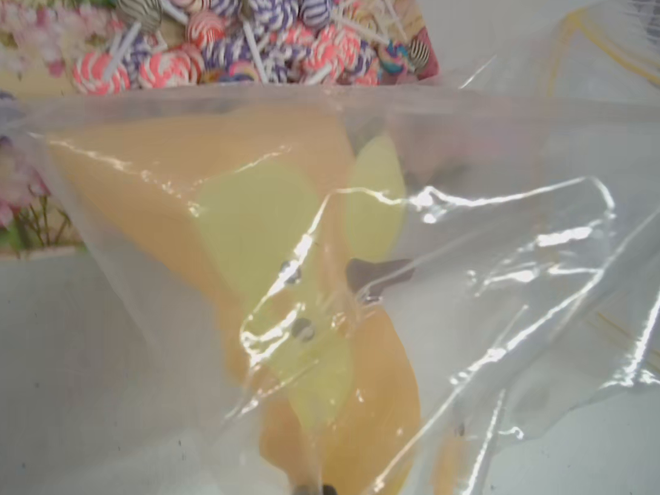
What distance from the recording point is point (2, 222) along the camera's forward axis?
6.32 inches

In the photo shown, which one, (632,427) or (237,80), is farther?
(632,427)

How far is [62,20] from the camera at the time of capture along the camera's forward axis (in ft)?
0.67

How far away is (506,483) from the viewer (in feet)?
0.88

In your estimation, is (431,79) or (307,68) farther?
(431,79)

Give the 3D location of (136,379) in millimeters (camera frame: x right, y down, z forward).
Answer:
(-89, 57, 176)

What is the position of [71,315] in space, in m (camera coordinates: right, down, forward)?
(-0.117, 0.029, 0.170)

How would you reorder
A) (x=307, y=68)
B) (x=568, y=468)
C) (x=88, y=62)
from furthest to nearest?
1. (x=568, y=468)
2. (x=307, y=68)
3. (x=88, y=62)

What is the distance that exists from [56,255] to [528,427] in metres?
0.30

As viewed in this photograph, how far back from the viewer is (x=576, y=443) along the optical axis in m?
0.31

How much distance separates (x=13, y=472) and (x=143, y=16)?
22.6 cm

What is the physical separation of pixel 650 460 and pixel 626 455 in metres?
0.03

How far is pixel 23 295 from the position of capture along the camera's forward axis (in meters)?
0.16

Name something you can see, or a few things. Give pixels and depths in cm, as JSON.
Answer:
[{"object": "candies", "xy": [245, 22], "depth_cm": 25.3}]

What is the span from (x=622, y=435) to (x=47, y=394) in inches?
15.53

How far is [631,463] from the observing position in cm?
33.6

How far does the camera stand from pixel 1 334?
15.5cm

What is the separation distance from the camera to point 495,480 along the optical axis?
0.872ft
